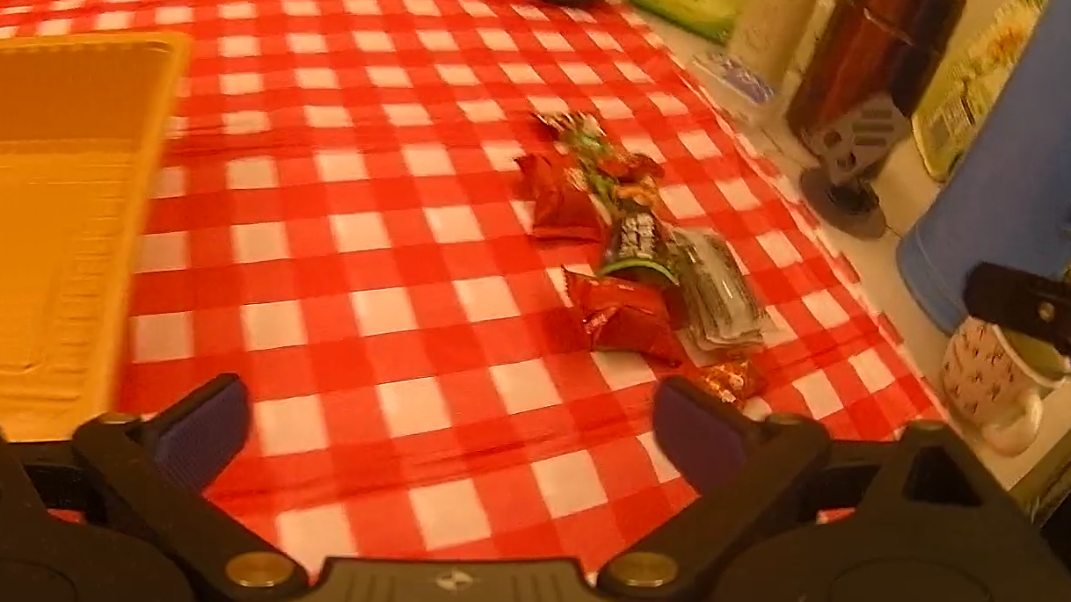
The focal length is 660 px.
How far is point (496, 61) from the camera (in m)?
0.53
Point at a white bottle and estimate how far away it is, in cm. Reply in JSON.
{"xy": [769, 29], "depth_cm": 55.3}
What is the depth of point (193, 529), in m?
0.07
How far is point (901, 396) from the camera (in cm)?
32.3
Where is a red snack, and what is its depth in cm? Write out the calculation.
Position in the image: (623, 315)
Edges: (618, 349), (631, 281)
Size in pixels = √((631 - 618)² + (349 - 281)²) = 69 px
Real size ≈ 3.5 cm
Depth = focal length · real size / size in pixels = 660 · 3.5 / 69 = 33.5 cm
